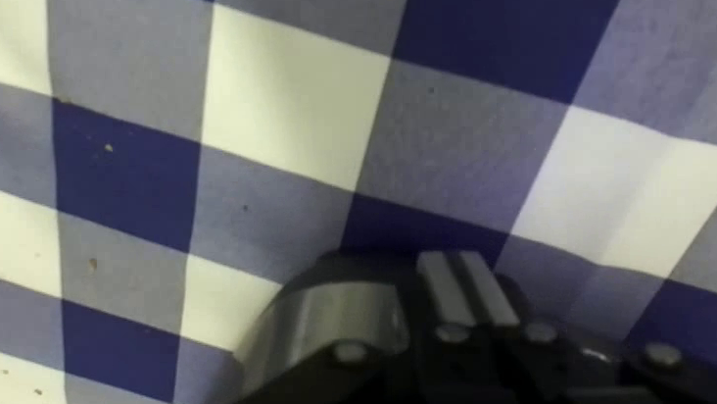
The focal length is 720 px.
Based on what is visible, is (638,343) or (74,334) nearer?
(638,343)

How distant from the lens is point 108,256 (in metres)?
0.229

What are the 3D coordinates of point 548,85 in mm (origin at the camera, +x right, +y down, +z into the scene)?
(44, -27, 172)

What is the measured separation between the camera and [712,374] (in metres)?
0.122

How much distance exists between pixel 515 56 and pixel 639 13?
0.027 metres

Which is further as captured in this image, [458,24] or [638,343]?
[638,343]

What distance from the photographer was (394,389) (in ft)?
0.399

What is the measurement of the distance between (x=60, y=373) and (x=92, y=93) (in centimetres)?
13.1

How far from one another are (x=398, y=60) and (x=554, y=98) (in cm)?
3.8

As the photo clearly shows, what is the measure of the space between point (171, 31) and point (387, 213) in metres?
0.075

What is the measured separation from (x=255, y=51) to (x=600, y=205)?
9.6cm

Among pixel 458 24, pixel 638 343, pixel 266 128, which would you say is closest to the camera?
pixel 458 24

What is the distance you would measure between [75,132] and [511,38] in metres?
0.122

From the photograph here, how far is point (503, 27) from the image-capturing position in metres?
0.166

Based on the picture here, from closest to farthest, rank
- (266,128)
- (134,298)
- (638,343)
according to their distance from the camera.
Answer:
(266,128) < (638,343) < (134,298)

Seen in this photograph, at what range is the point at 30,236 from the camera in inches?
9.03

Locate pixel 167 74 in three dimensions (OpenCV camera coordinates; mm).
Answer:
(-50, -33, 186)

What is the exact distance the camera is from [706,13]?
0.157 meters

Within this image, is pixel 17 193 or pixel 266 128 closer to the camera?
pixel 266 128

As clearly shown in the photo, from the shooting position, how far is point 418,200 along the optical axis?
0.197m

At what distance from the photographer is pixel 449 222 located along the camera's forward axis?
0.656ft

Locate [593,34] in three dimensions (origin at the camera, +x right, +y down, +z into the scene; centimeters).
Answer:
(5.2, -3.7, 16.4)

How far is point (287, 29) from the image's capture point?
174mm
